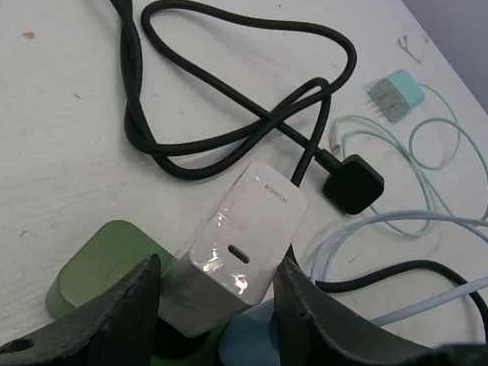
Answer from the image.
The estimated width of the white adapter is 2.8 centimeters.
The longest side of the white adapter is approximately 7.5 centimeters.
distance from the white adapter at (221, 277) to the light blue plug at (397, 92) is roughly 32.7 centimeters
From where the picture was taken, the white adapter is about 12.1 centimeters away.
